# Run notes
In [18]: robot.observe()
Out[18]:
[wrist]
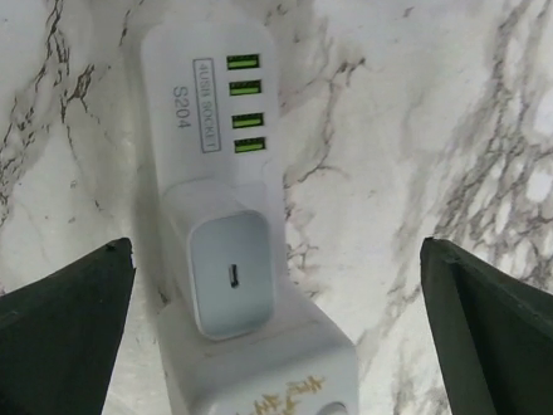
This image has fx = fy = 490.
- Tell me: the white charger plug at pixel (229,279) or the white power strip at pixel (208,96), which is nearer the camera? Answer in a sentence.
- The white charger plug is closer to the camera.
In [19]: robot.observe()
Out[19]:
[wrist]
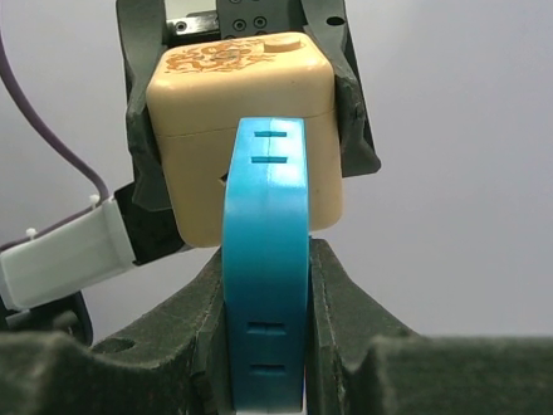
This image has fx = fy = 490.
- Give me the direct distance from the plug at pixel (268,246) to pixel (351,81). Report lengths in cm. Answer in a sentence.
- It's about 6.6 centimeters.
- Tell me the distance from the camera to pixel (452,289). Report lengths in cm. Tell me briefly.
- Looks like 80.5 centimeters.
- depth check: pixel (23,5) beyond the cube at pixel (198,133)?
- Yes.
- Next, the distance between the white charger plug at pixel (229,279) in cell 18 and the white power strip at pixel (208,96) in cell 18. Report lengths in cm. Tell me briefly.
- Approximately 9.0 centimeters.
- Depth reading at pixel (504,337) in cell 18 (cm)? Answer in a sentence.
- The depth is 9.3 centimeters.
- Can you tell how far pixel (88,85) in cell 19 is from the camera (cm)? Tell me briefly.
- Roughly 70.5 centimeters from the viewpoint.
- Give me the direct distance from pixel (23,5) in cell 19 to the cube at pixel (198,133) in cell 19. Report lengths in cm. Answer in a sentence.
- The distance is about 68.3 centimeters.
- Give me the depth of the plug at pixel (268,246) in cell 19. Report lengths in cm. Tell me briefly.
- Estimated at 9.7 centimeters.
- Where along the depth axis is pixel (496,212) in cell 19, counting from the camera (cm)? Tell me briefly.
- 79.9 centimeters, roughly.
